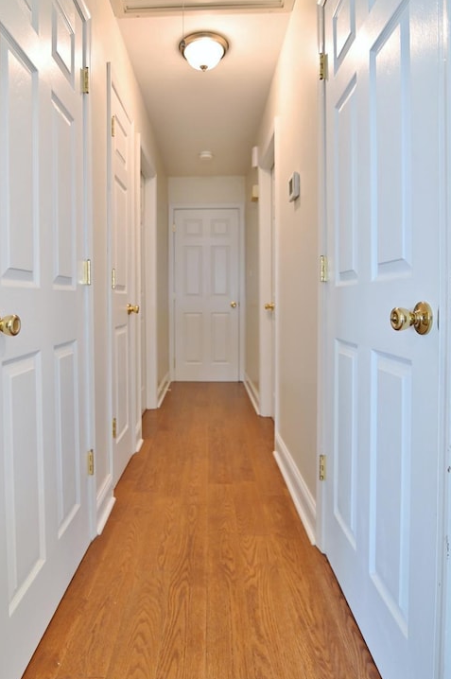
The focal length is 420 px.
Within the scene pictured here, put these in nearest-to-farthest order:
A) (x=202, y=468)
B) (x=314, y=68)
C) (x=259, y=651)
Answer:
(x=259, y=651) < (x=314, y=68) < (x=202, y=468)

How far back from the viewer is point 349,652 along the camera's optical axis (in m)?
1.18

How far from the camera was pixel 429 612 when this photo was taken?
827 mm

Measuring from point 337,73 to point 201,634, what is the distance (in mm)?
1723

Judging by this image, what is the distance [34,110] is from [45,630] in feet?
4.65

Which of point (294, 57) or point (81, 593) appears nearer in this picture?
point (81, 593)

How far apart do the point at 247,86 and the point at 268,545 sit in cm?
273

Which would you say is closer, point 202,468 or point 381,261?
point 381,261

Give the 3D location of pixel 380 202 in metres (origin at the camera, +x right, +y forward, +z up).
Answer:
(0.37, 1.04, 0.34)

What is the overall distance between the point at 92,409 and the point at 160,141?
116 inches

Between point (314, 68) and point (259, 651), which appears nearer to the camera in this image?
point (259, 651)

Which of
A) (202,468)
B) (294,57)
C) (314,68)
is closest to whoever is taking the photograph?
(314,68)

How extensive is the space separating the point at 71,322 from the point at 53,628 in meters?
0.88

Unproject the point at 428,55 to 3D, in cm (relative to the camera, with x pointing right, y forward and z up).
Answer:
(37, 76, 52)

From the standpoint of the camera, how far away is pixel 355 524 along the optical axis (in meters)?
1.27

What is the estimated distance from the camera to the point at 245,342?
16.0ft

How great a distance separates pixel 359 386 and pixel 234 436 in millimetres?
1839

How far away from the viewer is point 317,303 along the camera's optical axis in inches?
65.0

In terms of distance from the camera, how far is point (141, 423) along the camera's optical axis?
2964mm

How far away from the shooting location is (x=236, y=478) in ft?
7.44

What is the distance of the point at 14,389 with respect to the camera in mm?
984

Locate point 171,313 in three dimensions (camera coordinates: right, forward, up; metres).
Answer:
(-0.63, 4.81, 0.31)

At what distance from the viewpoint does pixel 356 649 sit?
1192 millimetres
